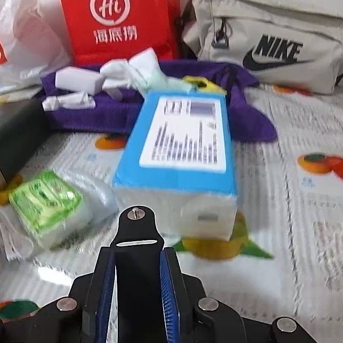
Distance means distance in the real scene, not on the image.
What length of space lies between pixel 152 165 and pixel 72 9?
465 mm

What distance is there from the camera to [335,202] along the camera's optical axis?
228 millimetres

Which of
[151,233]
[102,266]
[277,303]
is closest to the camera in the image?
[102,266]

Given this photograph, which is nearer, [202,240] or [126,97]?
[202,240]

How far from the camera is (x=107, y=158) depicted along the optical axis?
0.966ft

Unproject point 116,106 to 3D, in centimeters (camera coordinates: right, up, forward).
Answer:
(-6.7, 8.1, 31.0)

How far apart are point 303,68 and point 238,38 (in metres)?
0.13

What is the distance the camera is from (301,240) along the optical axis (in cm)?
19.8

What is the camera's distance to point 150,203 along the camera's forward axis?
183 millimetres

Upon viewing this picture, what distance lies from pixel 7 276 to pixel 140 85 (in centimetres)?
27.0

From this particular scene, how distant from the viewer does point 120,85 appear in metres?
0.35

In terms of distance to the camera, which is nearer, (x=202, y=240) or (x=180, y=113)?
(x=202, y=240)

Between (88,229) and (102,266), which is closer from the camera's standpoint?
(102,266)

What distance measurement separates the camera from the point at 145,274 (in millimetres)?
110

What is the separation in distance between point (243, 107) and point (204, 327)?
11.12 inches

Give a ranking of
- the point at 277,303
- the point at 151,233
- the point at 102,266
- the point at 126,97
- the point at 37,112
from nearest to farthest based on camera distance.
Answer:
the point at 102,266 → the point at 151,233 → the point at 277,303 → the point at 37,112 → the point at 126,97

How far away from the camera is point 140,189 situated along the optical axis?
0.581 feet

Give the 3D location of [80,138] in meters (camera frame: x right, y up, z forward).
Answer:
(-0.120, 0.045, 0.330)

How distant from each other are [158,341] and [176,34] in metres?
0.53

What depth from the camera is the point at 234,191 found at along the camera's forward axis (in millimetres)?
172

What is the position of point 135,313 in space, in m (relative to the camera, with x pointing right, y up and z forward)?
(-0.014, -0.062, 0.102)

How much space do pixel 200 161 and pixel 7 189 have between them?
0.23m

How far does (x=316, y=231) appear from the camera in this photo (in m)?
0.20
